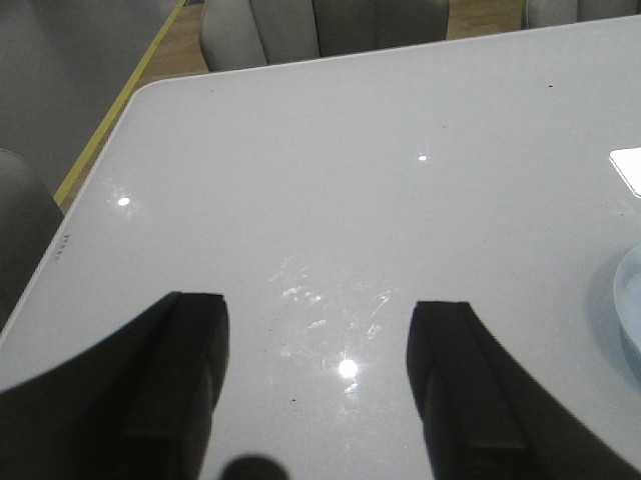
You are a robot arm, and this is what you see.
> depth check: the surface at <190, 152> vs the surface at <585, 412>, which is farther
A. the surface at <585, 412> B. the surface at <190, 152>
B.
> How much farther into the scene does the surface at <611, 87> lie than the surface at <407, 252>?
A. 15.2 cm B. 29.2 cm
A.
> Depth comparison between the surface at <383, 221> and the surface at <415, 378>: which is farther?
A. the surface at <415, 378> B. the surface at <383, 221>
B.
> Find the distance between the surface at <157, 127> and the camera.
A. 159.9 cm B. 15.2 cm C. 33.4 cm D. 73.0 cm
D.
